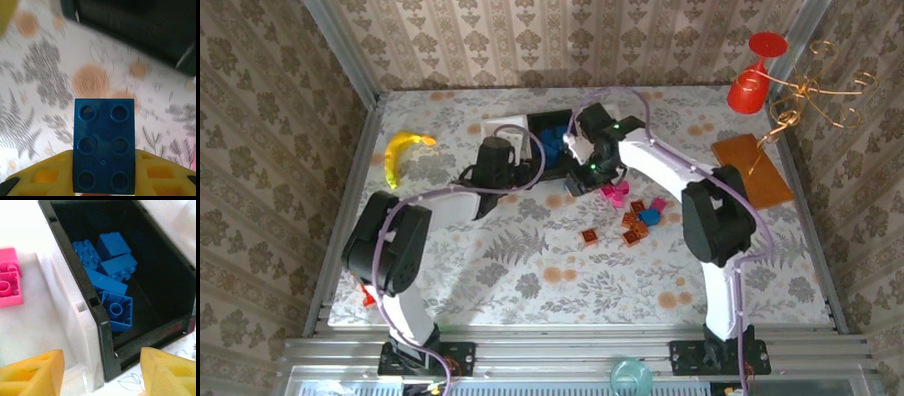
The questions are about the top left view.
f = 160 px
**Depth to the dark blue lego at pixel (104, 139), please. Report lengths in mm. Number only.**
79

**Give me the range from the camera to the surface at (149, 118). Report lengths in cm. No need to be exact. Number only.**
16

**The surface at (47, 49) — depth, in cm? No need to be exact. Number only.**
19

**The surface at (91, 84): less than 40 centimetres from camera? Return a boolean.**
true

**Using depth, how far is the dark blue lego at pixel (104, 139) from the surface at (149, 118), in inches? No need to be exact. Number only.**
4

